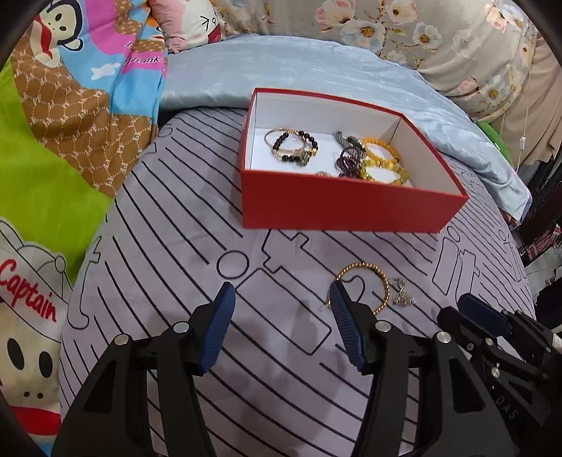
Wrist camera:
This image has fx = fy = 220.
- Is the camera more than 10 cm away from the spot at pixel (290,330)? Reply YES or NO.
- YES
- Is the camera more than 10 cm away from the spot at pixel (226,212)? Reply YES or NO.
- YES
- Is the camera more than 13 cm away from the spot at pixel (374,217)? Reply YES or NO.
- YES
